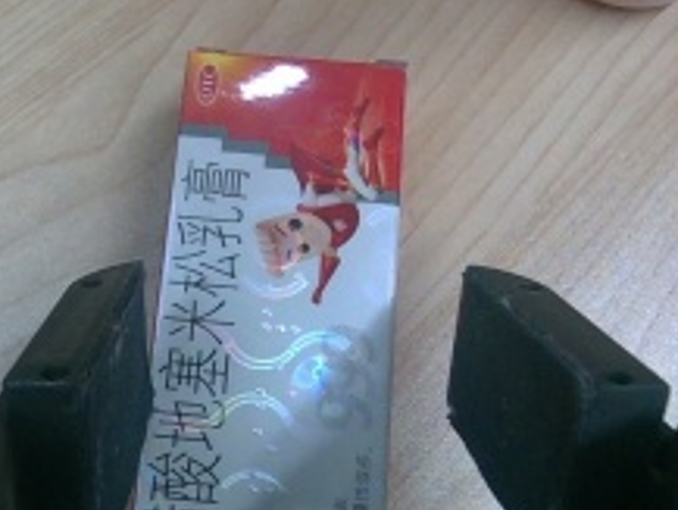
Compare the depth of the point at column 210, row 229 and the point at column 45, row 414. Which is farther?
The point at column 210, row 229
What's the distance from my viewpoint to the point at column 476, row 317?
96mm
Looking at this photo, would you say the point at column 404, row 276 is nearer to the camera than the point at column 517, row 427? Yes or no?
No
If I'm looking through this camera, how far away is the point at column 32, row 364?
70mm
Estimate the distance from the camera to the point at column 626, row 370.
76mm
